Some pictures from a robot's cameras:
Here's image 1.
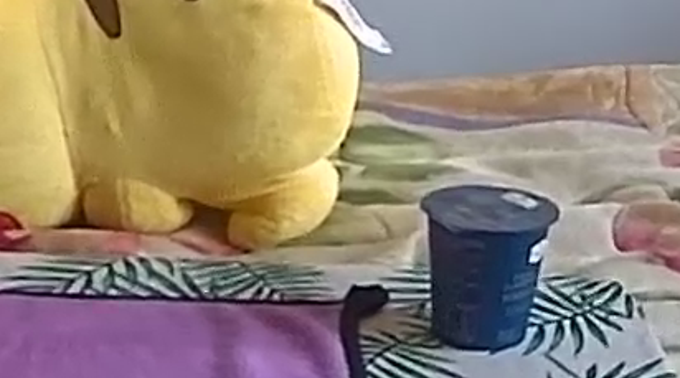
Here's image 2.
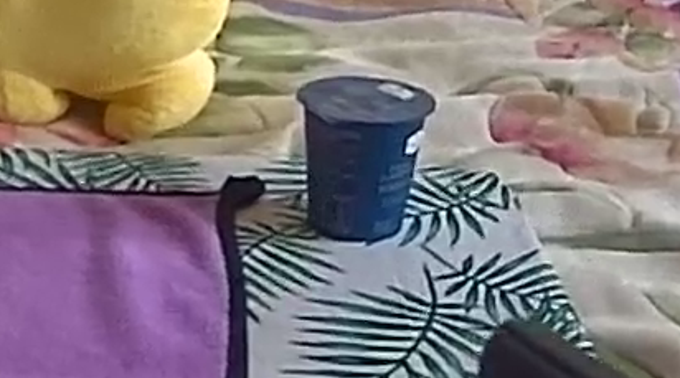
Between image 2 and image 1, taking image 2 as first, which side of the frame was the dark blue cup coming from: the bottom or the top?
the top
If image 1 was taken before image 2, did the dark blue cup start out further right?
yes
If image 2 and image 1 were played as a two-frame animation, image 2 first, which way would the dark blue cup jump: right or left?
right
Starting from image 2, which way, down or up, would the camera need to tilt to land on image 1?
up
